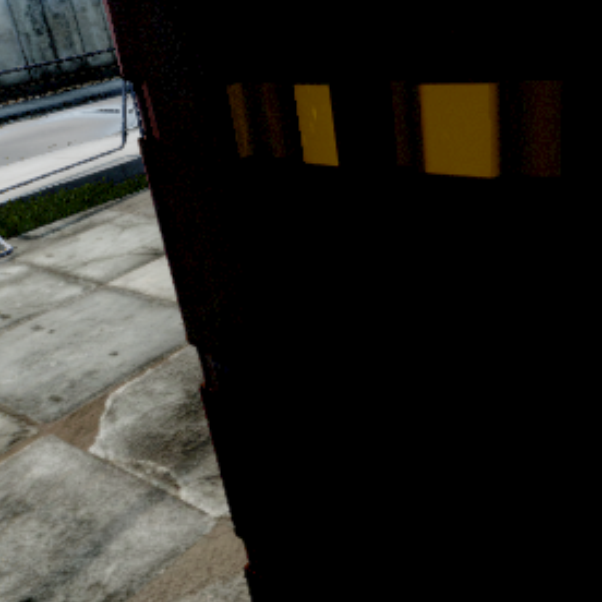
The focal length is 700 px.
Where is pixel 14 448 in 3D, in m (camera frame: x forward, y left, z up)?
(5.16, 2.09, -1.08)

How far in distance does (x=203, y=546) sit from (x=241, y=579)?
1.19 ft

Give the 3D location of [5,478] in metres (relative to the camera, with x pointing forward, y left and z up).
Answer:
(4.84, 2.02, -1.22)

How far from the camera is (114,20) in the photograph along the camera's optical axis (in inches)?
62.2

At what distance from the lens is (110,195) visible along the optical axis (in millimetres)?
11872

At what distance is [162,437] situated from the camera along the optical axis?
16.4 ft

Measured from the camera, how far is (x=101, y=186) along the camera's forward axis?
1161cm

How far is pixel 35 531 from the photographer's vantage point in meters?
4.29

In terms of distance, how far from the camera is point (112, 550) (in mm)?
4034

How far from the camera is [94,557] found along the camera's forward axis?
4.01 meters

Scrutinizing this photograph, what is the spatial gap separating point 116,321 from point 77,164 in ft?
24.3

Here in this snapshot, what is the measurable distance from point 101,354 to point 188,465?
2.07 metres

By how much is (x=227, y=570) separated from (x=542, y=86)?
3.31 m

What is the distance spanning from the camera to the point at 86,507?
4428 mm

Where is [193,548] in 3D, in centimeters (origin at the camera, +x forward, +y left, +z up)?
(395, 61, -141)

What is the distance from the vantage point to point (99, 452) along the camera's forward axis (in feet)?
16.2
